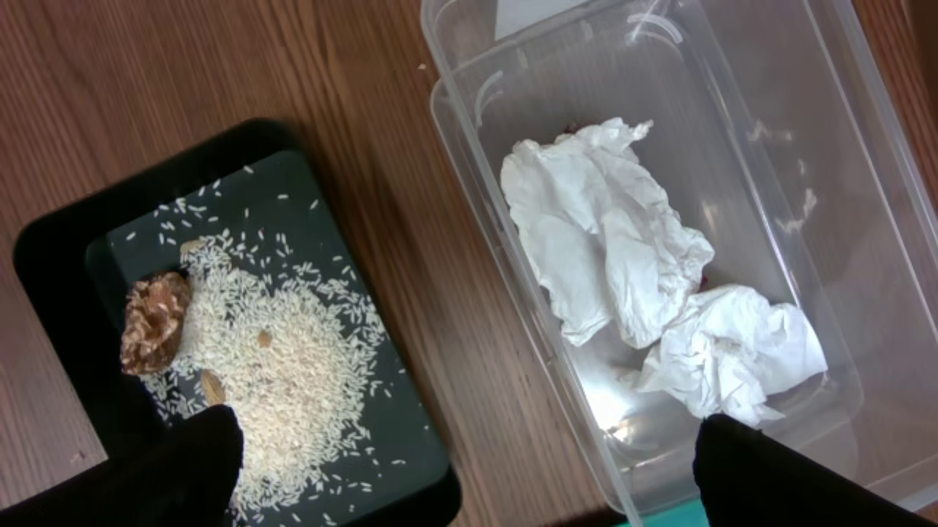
* **fingertip advance needed to reach the black tray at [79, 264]:** 0.21 m
* **the black tray lateral position vs fingertips:** left by 0.26 m
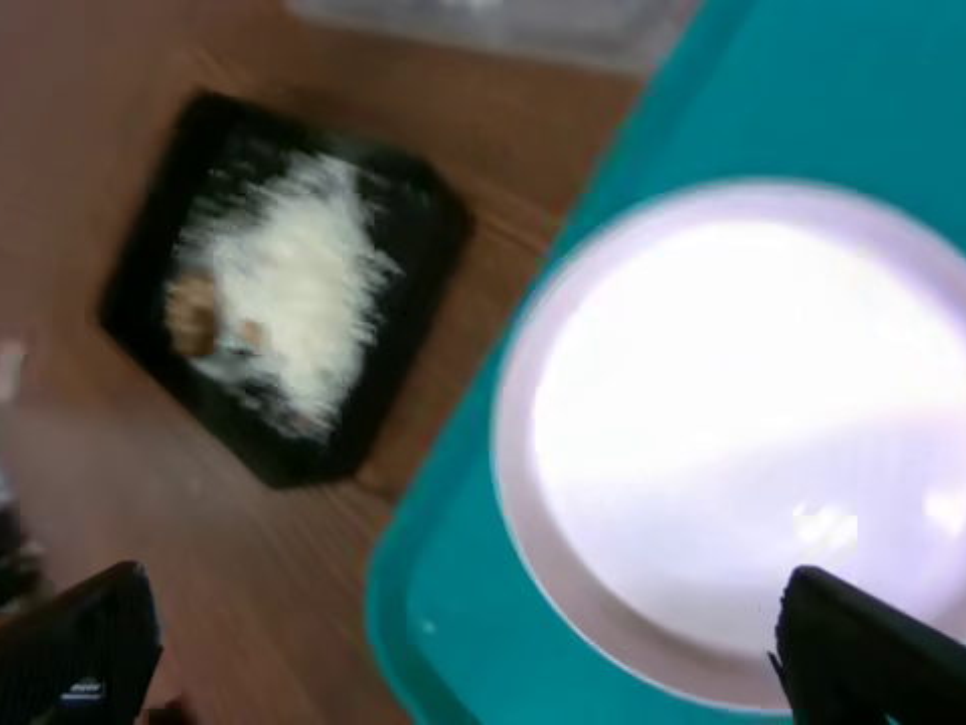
* **fingertip advance needed to reach the white round plate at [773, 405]:** 0.14 m
* **the white round plate lateral position vs fingertips:** right by 0.11 m
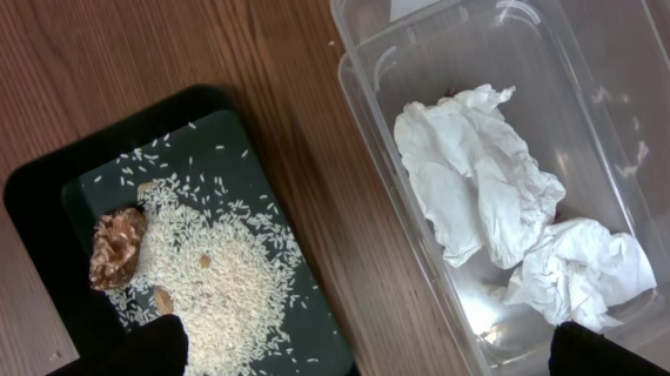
* **fingertip advance needed to reach the black tray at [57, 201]:** 0.21 m
* **the black tray lateral position vs fingertips:** left by 0.26 m
